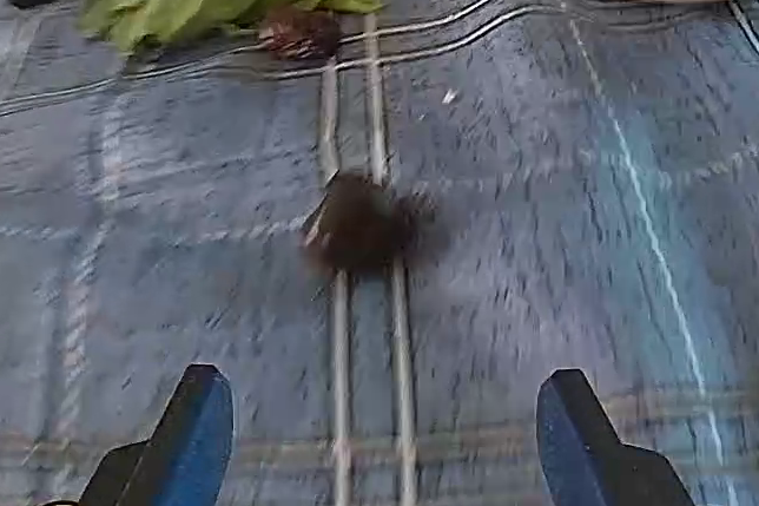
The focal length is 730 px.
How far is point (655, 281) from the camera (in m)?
0.17
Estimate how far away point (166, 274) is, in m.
0.20
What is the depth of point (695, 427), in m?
0.14
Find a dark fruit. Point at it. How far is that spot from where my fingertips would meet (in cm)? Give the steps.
Where the fingertips would meet: pixel (385, 396), depth ≈ 12.9 cm
Dark fruit: pixel (363, 225), depth ≈ 18.1 cm
Forward = object depth - fingertip depth = 18.1 - 12.9 = 5.2 cm
Right of the fingertips ≈ -0.5 cm
Down from the fingertips ≈ -2.9 cm
Straight-line distance = √(forward² + right² + down²) = √(5.2² + (-0.5)² + (-2.9)²) = 6.0 cm
